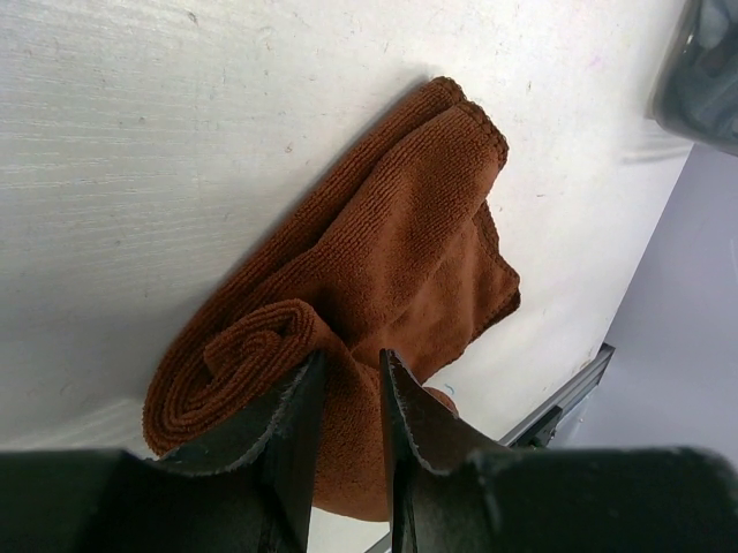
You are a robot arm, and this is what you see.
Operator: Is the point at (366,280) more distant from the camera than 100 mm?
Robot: Yes
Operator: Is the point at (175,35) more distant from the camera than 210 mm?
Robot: No
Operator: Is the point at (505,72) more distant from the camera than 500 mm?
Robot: No
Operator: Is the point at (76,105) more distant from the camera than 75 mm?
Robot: Yes
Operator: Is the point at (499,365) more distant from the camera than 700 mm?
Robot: No
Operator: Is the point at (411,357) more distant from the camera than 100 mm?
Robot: Yes
